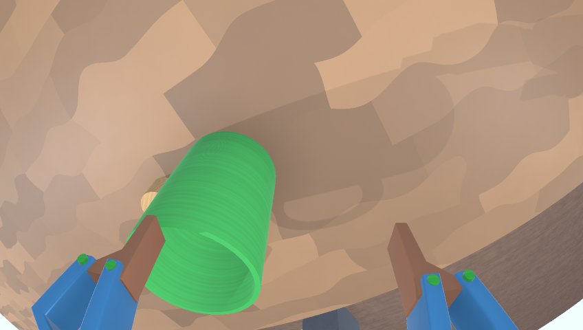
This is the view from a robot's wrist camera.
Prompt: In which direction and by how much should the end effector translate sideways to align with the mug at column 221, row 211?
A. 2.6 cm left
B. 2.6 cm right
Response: A

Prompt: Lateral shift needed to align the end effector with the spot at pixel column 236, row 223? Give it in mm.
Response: 19 mm left

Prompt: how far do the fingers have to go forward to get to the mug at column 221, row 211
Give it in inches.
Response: 0.7 in

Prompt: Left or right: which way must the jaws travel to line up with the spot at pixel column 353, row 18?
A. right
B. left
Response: A

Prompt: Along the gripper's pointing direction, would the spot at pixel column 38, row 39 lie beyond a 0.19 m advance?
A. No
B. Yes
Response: A

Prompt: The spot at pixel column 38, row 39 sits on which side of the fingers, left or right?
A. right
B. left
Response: B

